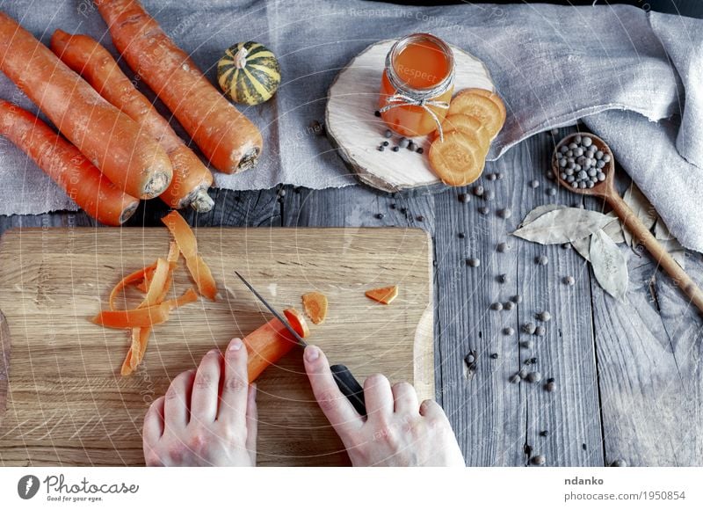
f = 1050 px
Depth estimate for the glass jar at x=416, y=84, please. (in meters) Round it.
Roughly 0.87m.
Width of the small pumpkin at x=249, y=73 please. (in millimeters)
Roughly 54mm.
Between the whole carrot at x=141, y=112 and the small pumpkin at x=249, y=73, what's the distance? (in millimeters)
Roughly 99mm.
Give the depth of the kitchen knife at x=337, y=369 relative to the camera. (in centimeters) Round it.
Roughly 83cm.
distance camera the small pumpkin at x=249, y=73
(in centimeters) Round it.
Roughly 90cm.
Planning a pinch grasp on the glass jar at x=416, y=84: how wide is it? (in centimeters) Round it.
Roughly 6cm.
